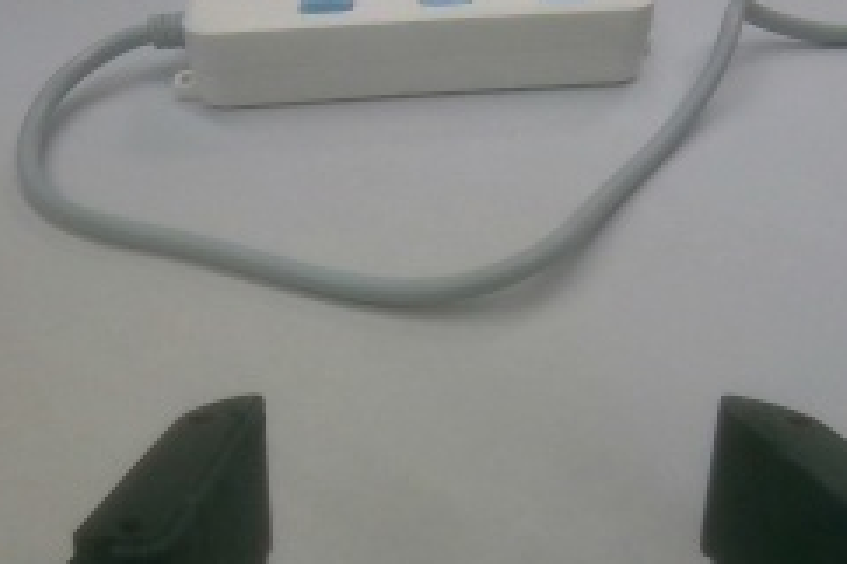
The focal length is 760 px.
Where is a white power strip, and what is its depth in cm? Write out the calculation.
Position in the image: (295, 36)
Opposite edges: (187, 40), (645, 40)
Apparent size = 645 - 187 = 458 px
Real size ~ 16.1 cm
Distance = focal length * real size / apparent size = 760 * 16.1 / 458 = 26.7 cm
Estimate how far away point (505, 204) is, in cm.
24.1
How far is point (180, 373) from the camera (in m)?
0.20
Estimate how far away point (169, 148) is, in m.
0.26
